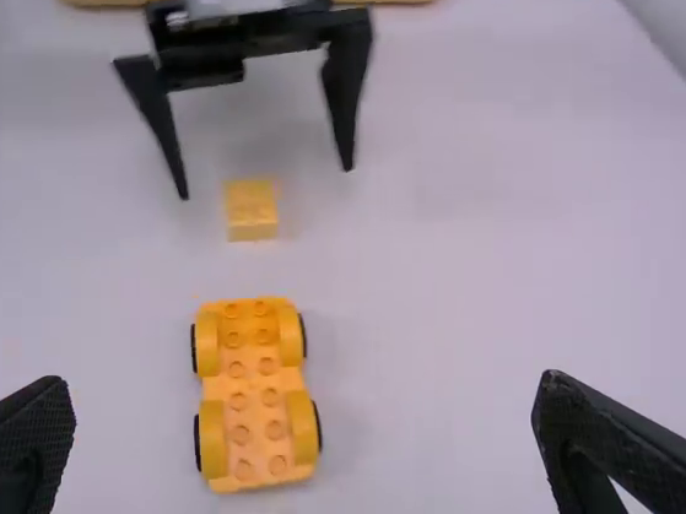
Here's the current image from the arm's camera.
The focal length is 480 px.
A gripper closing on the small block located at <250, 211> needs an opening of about 3.3 centimeters.
